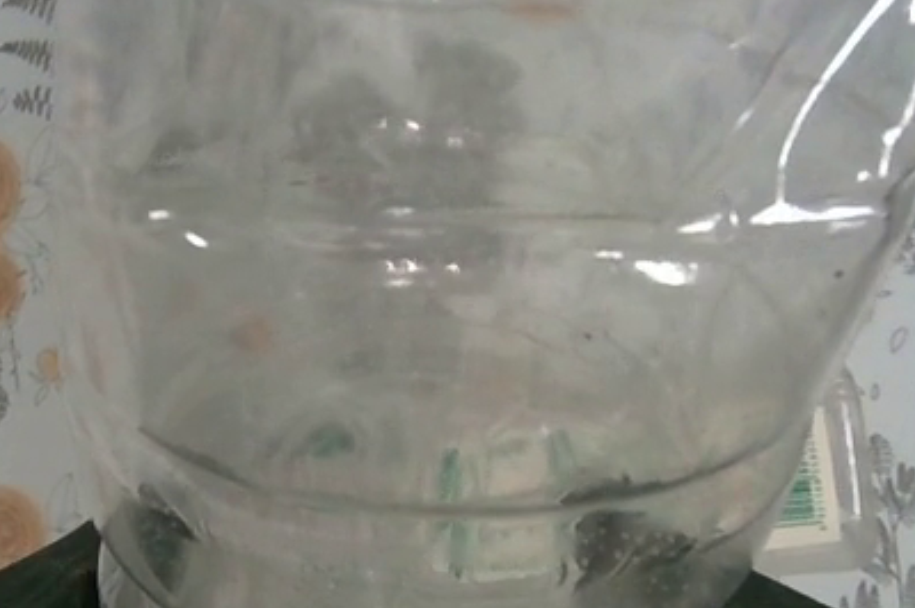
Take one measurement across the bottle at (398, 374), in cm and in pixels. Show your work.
True size ≈ 27.7 cm
Edges: (69, 374), (829, 374)
Size in pixels = 829 − 69 = 760 px
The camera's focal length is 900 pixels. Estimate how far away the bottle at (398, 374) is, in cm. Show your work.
Distance = focal length × true size / size in pixels = 900 × 27.7 / 760 = 32.8 cm
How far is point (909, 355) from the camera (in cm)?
28.1
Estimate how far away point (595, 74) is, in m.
0.30
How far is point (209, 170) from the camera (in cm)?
30.9
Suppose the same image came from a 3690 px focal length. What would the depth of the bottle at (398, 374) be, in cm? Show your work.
Distance = focal length × true size / size in pixels = 3690 × 27.7 / 760 = 134.5 cm
